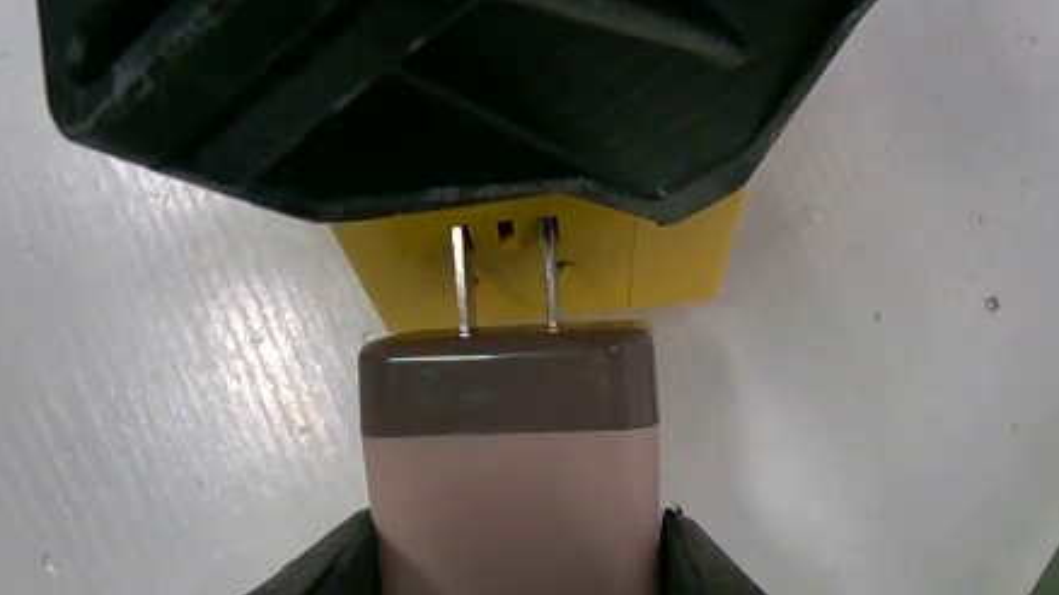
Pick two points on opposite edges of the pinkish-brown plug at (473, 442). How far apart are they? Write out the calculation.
Real size ≈ 4.0 cm
Edges: (366, 445), (656, 438)
Size in pixels = √((656 − 366)² + (445 − 438)²) = 290 px
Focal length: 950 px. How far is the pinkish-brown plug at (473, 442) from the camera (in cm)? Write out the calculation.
Depth = focal length × real size / size in pixels = 950 × 4.0 / 290 = 13.1 cm
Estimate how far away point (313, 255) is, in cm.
18.8
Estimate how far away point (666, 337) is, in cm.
18.8
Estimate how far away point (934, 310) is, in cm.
18.7
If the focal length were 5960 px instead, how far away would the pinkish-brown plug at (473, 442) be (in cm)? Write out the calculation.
Depth = focal length × real size / size in pixels = 5960 × 4.0 / 290 = 82.2 cm
